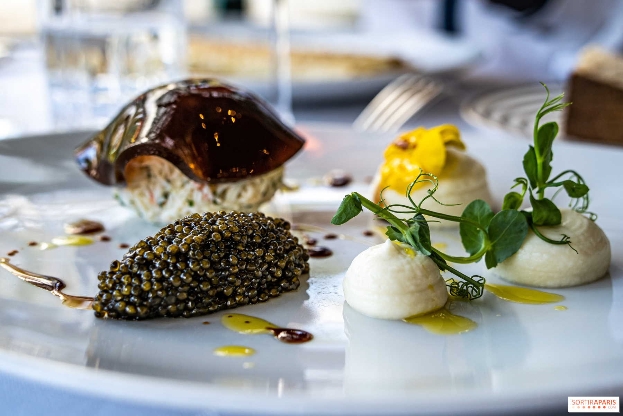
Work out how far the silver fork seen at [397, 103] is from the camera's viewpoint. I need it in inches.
Roughly 18.2 in from the viewpoint.
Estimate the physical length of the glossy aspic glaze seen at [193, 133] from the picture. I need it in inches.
About 2.9 in, I think.
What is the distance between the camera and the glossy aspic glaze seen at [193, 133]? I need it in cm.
Estimated at 31.9 cm.
